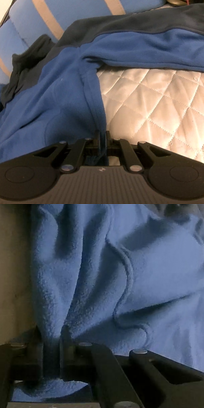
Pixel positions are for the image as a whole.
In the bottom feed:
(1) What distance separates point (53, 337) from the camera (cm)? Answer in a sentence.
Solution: In camera coordinates, point (53, 337) has a depth of 11.7 cm.
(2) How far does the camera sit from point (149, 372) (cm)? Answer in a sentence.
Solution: The estimated depth of point (149, 372) from the camera is 8.4 cm.
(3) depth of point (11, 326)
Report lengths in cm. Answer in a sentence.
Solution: Seen from the camera, point (11, 326) lies at a depth of 14.2 cm.
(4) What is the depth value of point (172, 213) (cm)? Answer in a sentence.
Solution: The distance from the camera to point (172, 213) is 40.2 cm.
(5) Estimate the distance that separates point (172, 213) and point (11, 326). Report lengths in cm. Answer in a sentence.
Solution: The segment joining point (172, 213) and point (11, 326) has a length of 35.8 cm.
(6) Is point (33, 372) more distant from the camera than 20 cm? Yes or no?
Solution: No.
